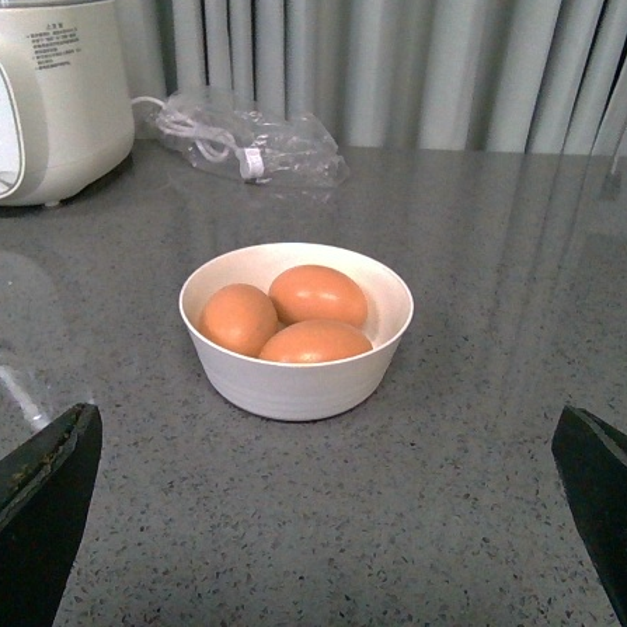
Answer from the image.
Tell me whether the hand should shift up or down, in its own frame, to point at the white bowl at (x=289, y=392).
down
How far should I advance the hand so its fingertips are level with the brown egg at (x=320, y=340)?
13.8 cm
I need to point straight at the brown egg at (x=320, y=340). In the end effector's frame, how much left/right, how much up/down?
1.3 cm right, 7.6 cm down
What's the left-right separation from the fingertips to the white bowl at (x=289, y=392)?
0.1 cm left
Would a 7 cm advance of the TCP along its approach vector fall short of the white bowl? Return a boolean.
true
